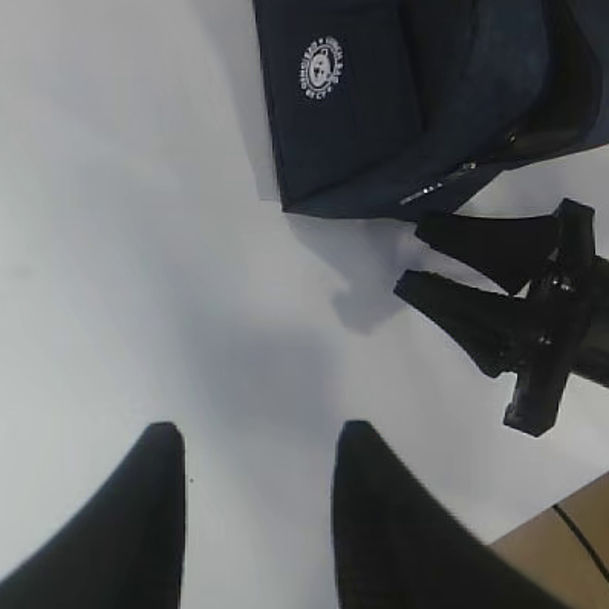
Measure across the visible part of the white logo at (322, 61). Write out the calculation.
Actual size ≈ 3.3 cm
Edge pixels: (312, 99), (330, 37)
Size in the image = sqrt((330 - 312)^2 + (99 - 37)^2) = 65 px
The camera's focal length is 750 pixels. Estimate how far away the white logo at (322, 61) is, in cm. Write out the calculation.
Distance from the camera = focal length * actual size / size in the image = 750 * 3.3 / 65 = 38.1 cm
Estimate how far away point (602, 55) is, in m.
0.275
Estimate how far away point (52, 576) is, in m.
0.076
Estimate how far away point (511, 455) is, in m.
0.493
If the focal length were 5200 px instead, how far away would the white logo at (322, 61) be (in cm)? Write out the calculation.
Distance from the camera = focal length * actual size / size in the image = 5200 * 3.3 / 65 = 264.0 cm
